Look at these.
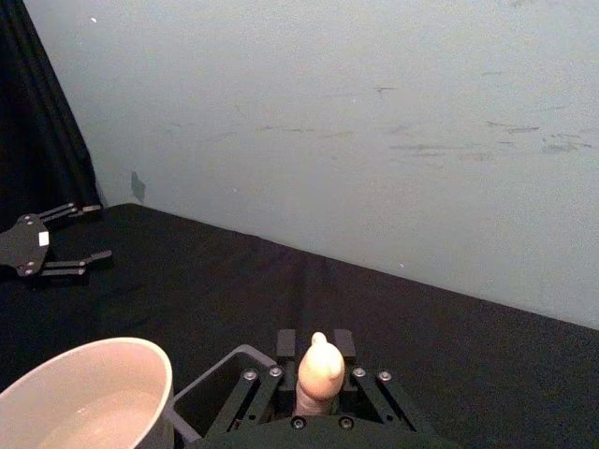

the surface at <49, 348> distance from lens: 16.3 inches.
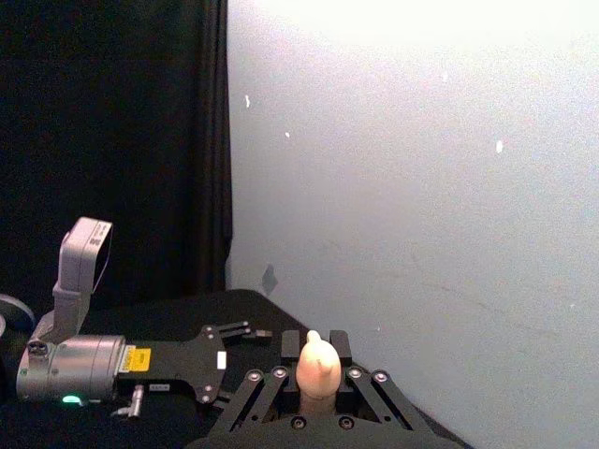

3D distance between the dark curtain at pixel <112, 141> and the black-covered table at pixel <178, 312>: 16.5 inches.
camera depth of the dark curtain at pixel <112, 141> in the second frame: 33.0 inches.
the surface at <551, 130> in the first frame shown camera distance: 11.7 inches.
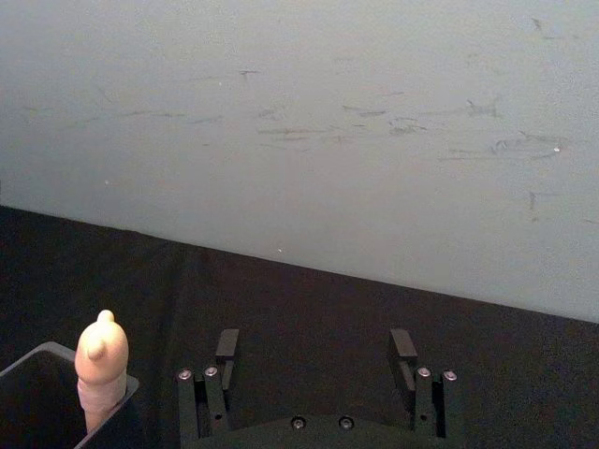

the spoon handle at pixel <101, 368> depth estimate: 4.9 inches.
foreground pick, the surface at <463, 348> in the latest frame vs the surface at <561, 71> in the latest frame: The surface at <561, 71> in the latest frame.
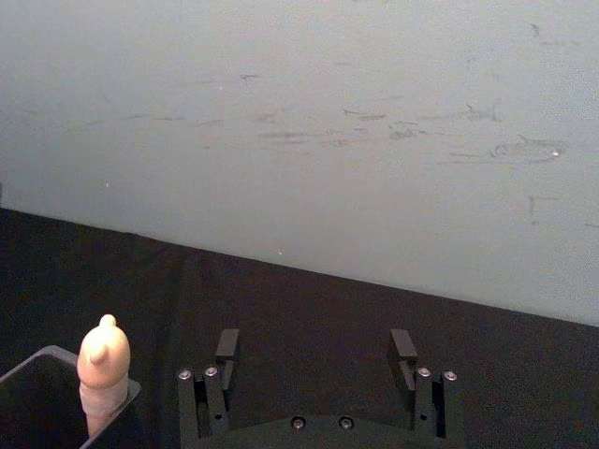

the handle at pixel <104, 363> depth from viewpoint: 4.9 inches.
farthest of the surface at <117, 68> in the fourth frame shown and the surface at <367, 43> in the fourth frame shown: The surface at <117, 68> in the fourth frame shown.
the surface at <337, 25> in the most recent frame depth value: 12.4 inches.
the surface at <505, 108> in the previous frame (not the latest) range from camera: 11.4 inches.
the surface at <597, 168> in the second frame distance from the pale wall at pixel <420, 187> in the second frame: 7.6 inches.
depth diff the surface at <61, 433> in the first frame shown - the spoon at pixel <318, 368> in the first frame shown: 5.9 inches.
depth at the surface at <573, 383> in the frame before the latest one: 10.6 inches.
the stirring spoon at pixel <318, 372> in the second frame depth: 5.0 inches.
